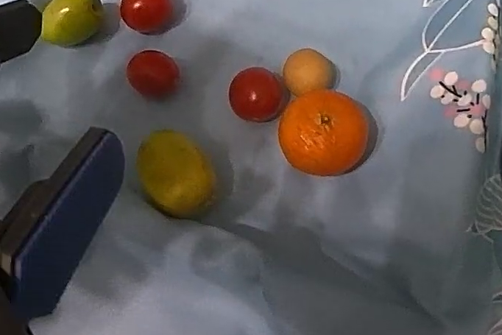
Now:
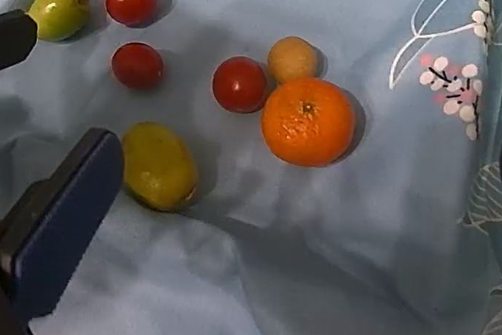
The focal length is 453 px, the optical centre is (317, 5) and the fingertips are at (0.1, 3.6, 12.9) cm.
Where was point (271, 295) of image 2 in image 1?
[290, 300]
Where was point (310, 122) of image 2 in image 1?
[327, 134]
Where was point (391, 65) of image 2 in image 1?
[403, 79]
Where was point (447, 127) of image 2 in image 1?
[457, 140]
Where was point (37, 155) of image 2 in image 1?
[49, 160]
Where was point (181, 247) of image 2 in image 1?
[199, 253]
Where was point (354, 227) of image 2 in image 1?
[365, 233]
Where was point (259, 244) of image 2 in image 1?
[279, 251]
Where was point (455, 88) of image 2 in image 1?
[466, 103]
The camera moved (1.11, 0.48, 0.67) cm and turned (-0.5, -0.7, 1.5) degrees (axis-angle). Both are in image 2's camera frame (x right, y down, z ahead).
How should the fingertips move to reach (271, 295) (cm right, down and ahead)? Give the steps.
In image 1: (290, 300)
Lens distortion: too large to triangulate
Depth ~ 13.8 cm
Right of the camera ~ -1.7 cm
Down from the camera ~ 10.5 cm
Offset = (right, down, depth) - fingertips = (-1.7, 10.5, 13.8) - (0.1, 3.6, 12.9) = (-1.8, 6.9, 0.9) cm
Between the fingers? no
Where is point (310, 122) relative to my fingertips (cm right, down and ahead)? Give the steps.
In image 1: (327, 134)
Lens distortion: small
Without the rotation = (327, 134) rotated by (0.5, 0.7, -1.5) degrees = (336, 129)
Shift in x = 336 - 310 = 26 px
Pixels from centre = 336 - 317 = 19 px
Depth = (focal length * move right - pixels from centre * move ahead) / shift = (453 * 1.11 - 19 * 0.67) / 26 = (502.83 - 12.73) / 26 = 490.1 / 26 = 18.9 cm
Right of the camera = (x - centre x) * depth / focal length = (310 - 317) * 18.9 / 453 = -0.3 cm
Down from the camera = (y - centre y) * depth / focal length = (122 - 5) * 18.9 / 453 = 4.9 cm
Offset = (right, down, depth) - fingertips = (-0.3, 4.9, 18.9) - (0.1, 3.6, 12.9) = (-0.4, 1.3, 6.0) cm
Between the fingers? no
